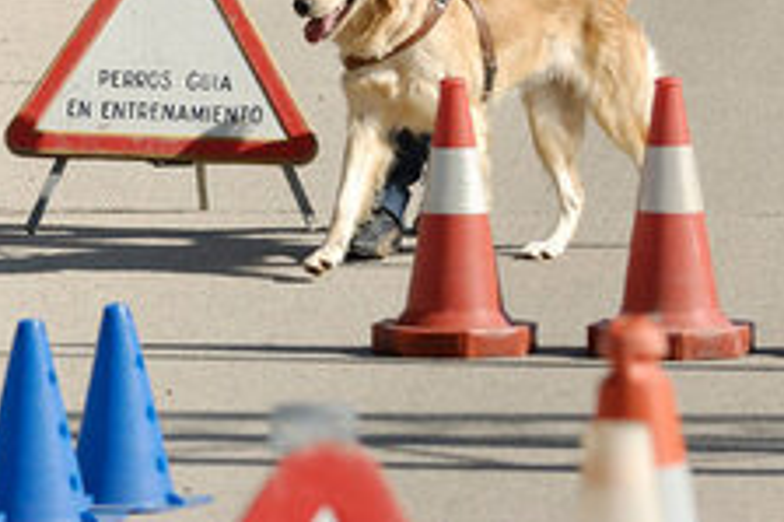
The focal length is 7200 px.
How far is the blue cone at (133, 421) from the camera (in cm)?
1290.6
